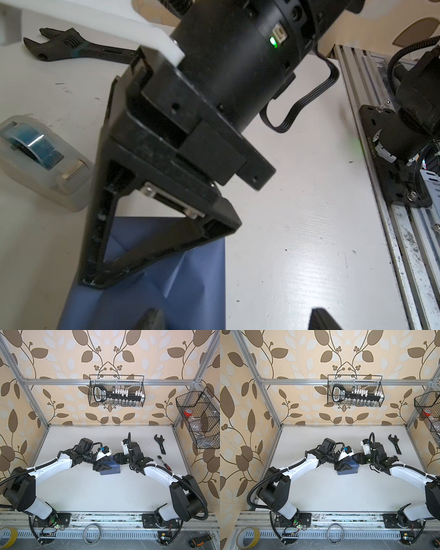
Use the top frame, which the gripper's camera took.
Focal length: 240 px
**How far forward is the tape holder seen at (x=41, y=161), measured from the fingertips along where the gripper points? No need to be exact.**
Close to 18 centimetres.

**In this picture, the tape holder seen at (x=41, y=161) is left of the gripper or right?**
Pretty sure it's left.

